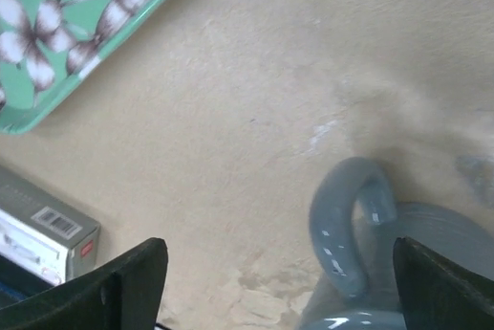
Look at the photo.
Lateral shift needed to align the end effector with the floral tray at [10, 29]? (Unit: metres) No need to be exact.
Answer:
Left by 0.15 metres
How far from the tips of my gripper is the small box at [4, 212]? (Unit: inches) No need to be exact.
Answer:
9 inches
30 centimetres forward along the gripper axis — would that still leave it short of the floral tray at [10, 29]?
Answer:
No
